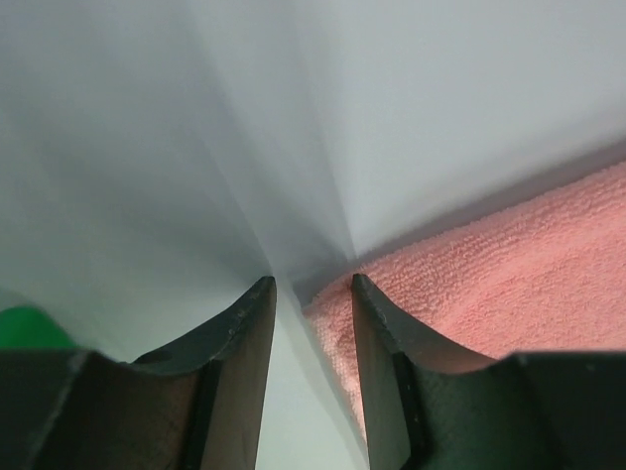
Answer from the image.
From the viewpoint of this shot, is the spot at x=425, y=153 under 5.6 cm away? Nope.
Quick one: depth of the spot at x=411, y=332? About 8.9 cm.
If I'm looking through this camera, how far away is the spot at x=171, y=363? It's roughly 6.8 cm from the lens.
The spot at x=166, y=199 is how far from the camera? It's about 12.9 cm away.
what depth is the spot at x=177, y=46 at About 11.1 cm.
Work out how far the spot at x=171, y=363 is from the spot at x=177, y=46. Straight line: 8.9 cm.
